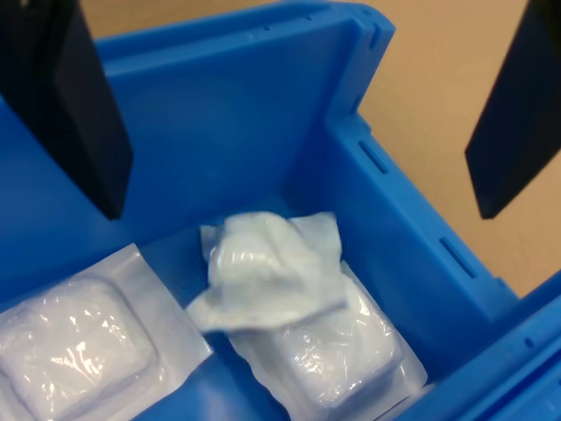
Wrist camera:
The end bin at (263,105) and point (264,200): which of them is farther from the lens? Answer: Point (264,200)
